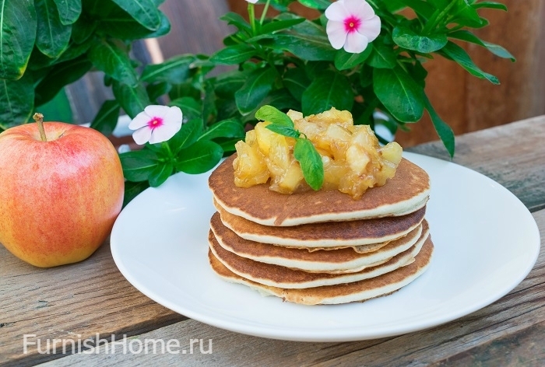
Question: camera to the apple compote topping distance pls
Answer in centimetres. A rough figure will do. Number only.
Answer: 51

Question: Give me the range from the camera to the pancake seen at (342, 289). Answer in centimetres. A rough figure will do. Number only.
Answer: 49

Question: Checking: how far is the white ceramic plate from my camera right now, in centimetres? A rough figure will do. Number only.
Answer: 48

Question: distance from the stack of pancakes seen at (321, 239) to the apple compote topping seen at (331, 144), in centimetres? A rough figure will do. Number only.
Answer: 6

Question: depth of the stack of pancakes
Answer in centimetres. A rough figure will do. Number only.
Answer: 48

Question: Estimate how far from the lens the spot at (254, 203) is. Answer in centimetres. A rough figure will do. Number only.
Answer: 50

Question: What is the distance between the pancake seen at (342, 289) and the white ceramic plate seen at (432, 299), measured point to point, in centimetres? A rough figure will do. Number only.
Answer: 5

